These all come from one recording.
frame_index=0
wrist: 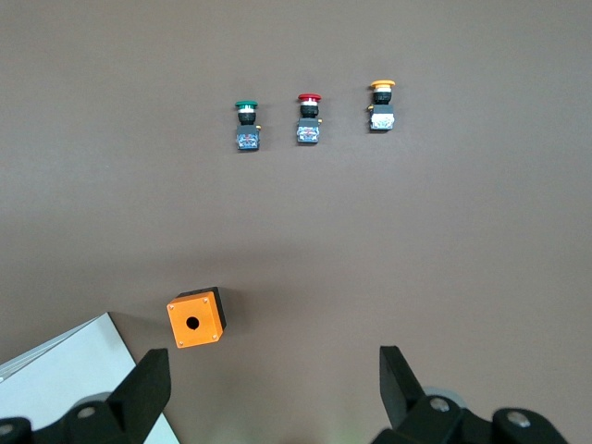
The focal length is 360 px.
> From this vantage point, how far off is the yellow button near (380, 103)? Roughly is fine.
584 mm
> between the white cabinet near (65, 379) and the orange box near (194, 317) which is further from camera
The orange box
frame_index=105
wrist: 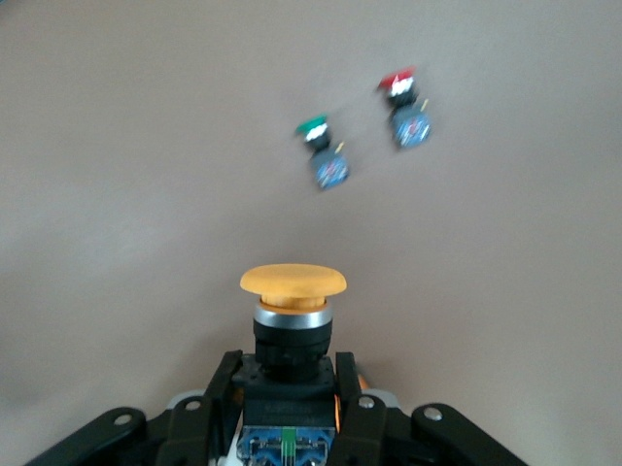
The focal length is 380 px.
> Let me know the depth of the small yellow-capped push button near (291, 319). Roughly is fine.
138 mm
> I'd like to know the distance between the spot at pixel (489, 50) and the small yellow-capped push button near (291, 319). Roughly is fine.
415 mm
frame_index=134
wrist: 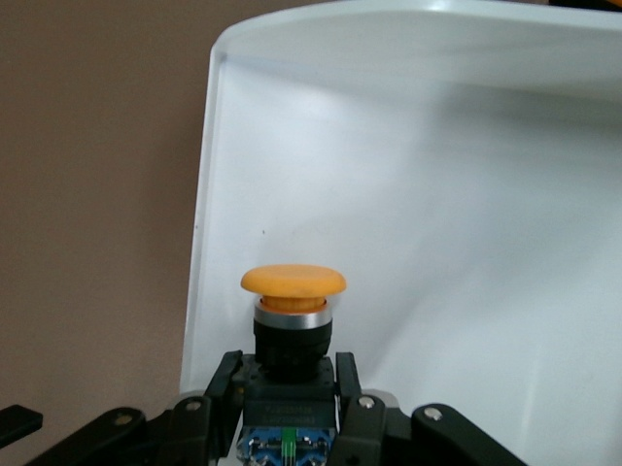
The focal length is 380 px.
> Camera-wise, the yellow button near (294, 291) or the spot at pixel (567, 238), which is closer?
The yellow button near (294, 291)
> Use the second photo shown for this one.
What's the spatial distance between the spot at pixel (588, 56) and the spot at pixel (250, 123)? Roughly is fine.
383 mm
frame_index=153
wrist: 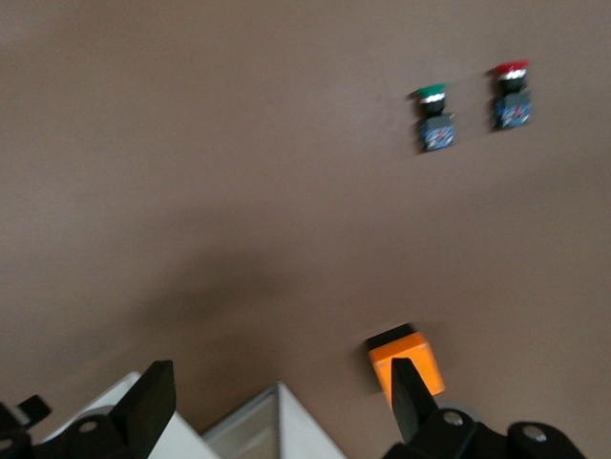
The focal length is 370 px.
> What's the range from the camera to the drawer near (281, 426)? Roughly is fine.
446 mm
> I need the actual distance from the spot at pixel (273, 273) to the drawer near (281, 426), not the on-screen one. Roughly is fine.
193 mm
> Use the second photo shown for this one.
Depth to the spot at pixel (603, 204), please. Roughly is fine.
440 mm
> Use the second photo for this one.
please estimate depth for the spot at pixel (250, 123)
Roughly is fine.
455 mm
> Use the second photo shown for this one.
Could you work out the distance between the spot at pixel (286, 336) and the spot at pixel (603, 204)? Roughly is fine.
471 mm
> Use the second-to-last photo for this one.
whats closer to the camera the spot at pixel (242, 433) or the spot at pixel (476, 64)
The spot at pixel (242, 433)
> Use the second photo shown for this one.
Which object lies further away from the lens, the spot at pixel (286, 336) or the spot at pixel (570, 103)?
The spot at pixel (570, 103)
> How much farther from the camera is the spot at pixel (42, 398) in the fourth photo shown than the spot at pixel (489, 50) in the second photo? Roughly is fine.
125 mm
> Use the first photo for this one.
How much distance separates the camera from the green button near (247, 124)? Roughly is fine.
601 mm
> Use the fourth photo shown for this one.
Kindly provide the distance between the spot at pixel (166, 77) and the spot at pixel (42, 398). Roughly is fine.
492 mm
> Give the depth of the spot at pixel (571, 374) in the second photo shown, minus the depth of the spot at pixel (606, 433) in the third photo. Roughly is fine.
279 mm
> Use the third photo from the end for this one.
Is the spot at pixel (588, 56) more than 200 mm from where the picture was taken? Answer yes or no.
Yes
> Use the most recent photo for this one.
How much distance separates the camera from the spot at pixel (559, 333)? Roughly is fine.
557 mm
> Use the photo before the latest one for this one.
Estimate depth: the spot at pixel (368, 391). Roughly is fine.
207 mm
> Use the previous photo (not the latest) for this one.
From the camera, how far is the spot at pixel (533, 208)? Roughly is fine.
199 mm
